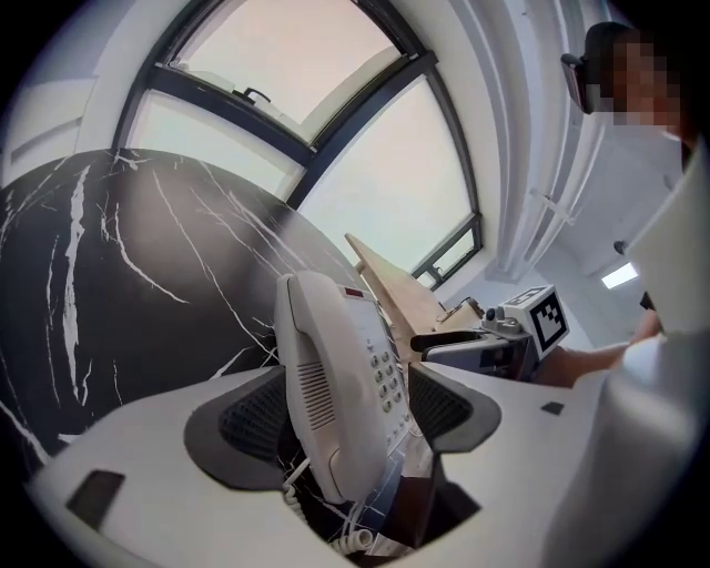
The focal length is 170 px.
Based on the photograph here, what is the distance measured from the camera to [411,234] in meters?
1.49

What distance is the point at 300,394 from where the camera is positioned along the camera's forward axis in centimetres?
11.0

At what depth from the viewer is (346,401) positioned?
10.4 cm

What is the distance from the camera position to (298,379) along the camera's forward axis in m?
0.11

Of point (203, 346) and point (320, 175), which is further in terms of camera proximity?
point (320, 175)

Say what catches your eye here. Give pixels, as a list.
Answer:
- coiled cord [354, 541]

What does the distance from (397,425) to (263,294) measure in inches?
9.19

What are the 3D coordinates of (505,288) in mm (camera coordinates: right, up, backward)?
(2949, -105, -2584)

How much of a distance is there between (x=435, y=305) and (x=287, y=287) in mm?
1144

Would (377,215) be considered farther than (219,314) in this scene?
Yes

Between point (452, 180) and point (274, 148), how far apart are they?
136.5 cm

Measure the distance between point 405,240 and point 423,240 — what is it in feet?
0.83

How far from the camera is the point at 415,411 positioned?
0.07 m

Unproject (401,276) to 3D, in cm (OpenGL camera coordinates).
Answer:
(26.1, 3.7, -88.6)

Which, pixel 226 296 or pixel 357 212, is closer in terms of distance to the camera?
pixel 226 296

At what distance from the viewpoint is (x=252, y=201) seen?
370 millimetres

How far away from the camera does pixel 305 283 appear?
14.1 centimetres

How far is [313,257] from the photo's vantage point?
15.19 inches
